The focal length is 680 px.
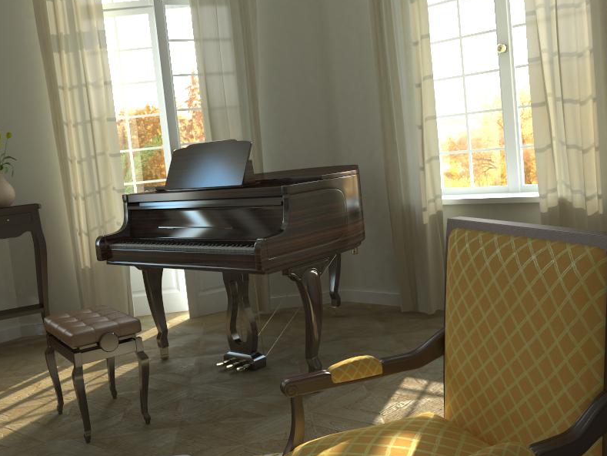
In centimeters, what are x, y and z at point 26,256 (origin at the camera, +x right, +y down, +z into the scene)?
(-234, 24, 568)

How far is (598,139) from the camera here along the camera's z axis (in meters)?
4.22

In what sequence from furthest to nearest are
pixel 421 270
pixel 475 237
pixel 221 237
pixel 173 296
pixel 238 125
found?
pixel 173 296
pixel 238 125
pixel 421 270
pixel 221 237
pixel 475 237

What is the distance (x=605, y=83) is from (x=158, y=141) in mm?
3596

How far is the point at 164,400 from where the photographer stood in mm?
3887

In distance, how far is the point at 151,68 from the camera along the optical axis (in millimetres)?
5904

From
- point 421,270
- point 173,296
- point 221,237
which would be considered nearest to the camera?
point 221,237

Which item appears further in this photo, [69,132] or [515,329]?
[69,132]

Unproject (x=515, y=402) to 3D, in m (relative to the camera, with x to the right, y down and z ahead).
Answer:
(0.51, 0.42, 1.69)

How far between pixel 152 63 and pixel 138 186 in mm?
1081

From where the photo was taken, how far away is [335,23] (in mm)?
5575

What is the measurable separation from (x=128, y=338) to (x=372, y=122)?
9.18ft

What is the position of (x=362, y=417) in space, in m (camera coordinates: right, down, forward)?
(0.29, 0.93, 3.38)

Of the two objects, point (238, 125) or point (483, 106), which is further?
point (238, 125)

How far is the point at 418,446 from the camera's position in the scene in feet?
5.53

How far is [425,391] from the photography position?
365 cm

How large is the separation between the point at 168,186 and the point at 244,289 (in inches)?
31.8

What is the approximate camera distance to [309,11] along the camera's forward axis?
5.65 m

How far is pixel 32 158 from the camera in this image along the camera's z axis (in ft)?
18.4

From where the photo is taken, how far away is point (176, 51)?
18.6 ft

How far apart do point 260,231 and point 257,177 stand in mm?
800

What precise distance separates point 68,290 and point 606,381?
5.03m

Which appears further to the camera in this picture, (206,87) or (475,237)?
(206,87)
